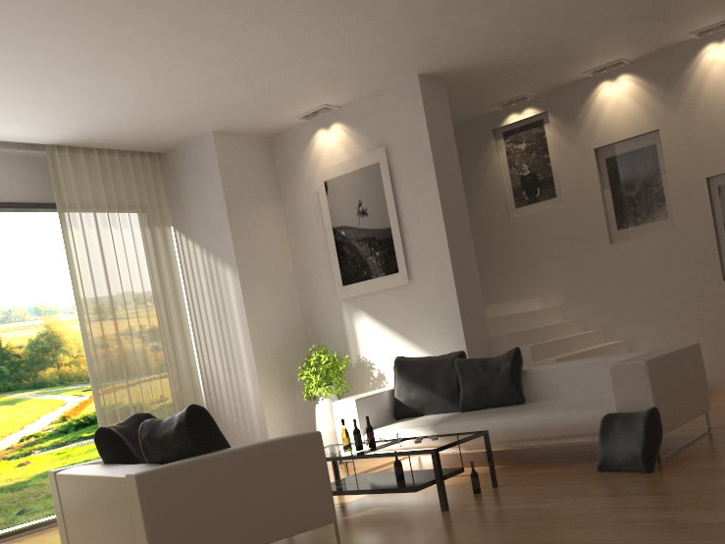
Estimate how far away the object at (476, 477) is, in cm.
633.2
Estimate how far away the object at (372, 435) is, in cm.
666.8
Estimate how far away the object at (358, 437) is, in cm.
663.1
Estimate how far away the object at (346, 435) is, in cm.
669.7
